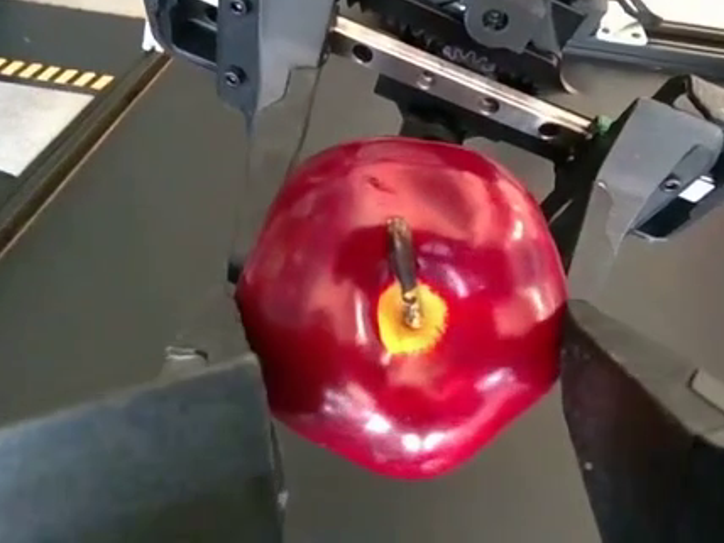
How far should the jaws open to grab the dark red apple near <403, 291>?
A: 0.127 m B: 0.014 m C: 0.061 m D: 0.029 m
C
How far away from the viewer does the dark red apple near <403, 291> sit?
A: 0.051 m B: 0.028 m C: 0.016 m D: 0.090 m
D
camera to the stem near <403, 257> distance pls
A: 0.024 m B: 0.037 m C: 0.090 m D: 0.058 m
C
